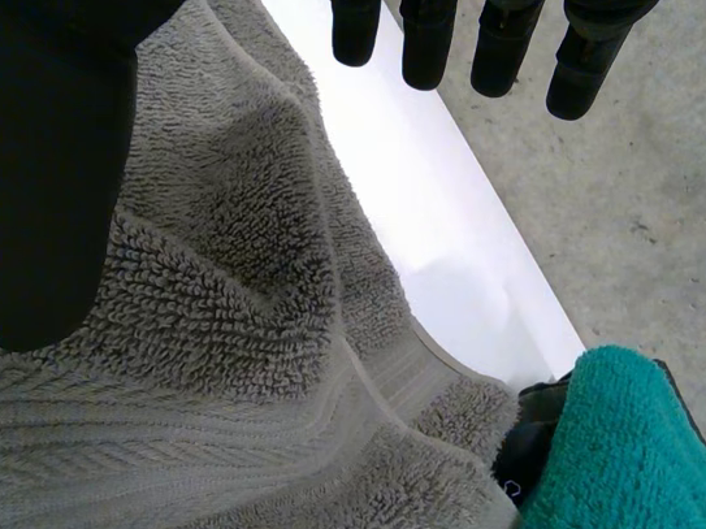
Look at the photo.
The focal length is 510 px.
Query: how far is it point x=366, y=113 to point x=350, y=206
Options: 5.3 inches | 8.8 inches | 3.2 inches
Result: 5.3 inches
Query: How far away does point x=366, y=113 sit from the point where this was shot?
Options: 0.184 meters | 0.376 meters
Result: 0.376 meters
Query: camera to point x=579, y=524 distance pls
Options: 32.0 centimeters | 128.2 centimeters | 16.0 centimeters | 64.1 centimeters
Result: 16.0 centimeters
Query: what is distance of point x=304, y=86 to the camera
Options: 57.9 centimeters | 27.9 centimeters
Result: 27.9 centimeters
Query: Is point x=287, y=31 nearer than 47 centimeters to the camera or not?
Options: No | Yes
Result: Yes
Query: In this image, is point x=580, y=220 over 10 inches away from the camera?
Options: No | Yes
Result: Yes
